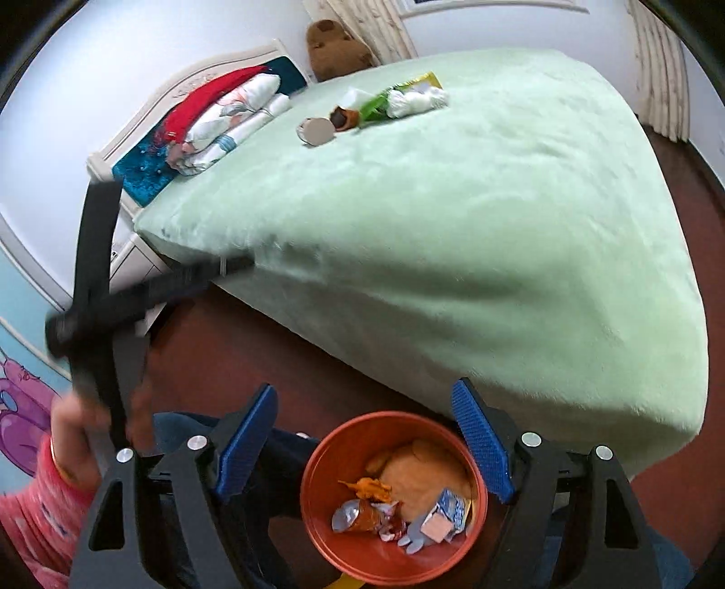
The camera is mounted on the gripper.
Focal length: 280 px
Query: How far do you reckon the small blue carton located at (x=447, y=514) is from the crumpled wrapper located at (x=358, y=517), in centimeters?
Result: 12.5 centimeters
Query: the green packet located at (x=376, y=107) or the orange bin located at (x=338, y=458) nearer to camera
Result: the green packet
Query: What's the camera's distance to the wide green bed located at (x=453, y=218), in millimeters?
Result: 159 millimeters
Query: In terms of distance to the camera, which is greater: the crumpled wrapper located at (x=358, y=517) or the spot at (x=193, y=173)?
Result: the spot at (x=193, y=173)
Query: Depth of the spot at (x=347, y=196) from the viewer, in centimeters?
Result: 21.6 centimeters
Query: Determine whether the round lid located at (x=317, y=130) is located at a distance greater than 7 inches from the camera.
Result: yes
